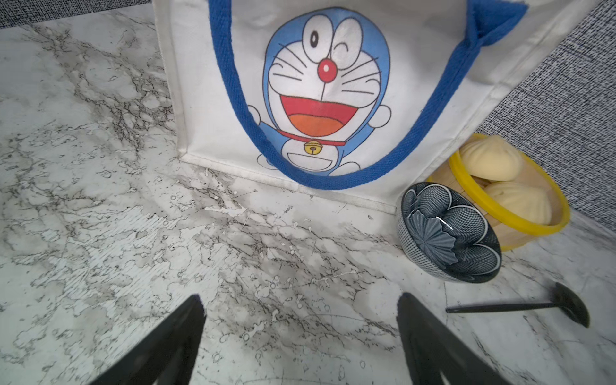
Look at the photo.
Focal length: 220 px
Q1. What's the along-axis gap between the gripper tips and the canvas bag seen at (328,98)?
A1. 5.8 in

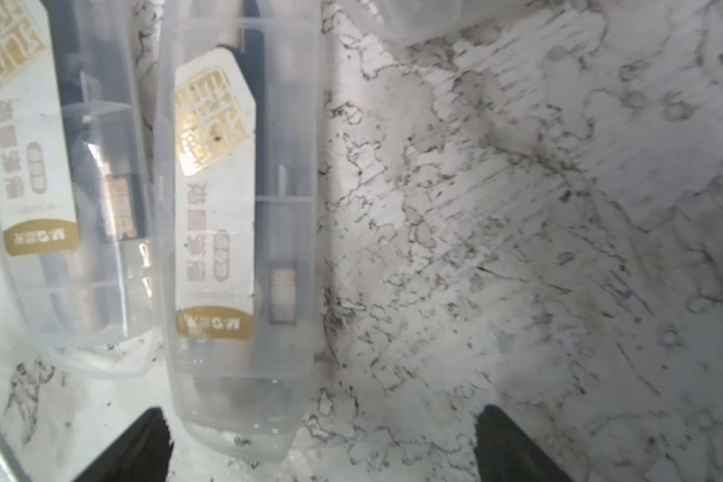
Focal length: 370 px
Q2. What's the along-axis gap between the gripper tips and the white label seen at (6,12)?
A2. 2.1 in

